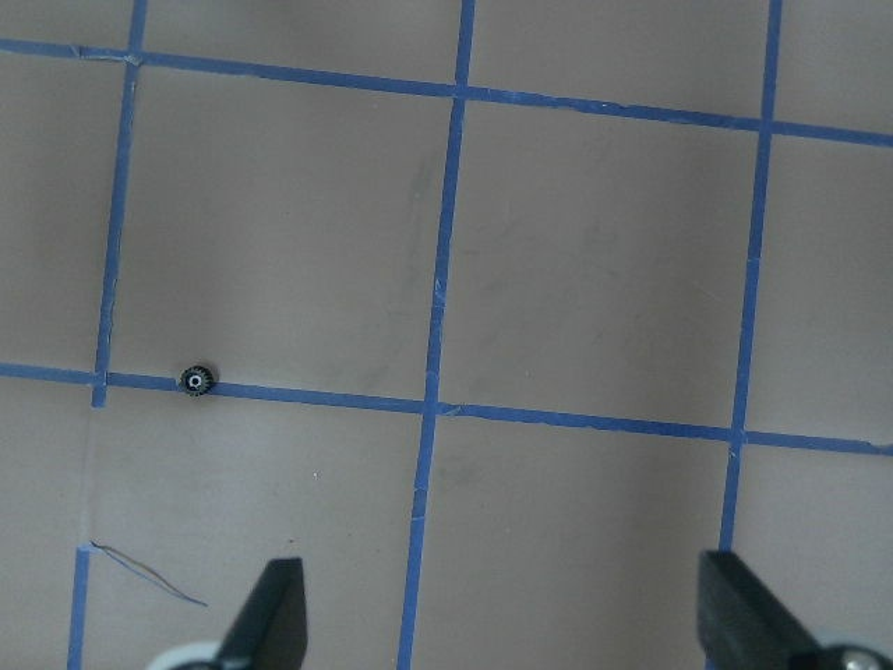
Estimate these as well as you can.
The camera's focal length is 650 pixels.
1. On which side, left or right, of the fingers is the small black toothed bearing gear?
left
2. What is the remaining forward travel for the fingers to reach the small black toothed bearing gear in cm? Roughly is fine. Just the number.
32
